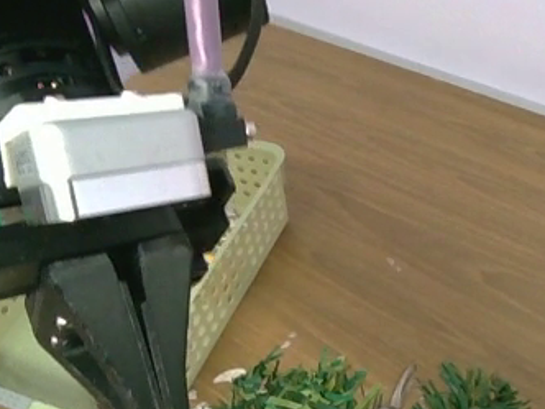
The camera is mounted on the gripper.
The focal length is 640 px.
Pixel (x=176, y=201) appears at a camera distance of 17.0 cm.
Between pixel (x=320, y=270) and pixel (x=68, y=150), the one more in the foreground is pixel (x=68, y=150).
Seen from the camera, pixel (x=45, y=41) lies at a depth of 25.0 cm.
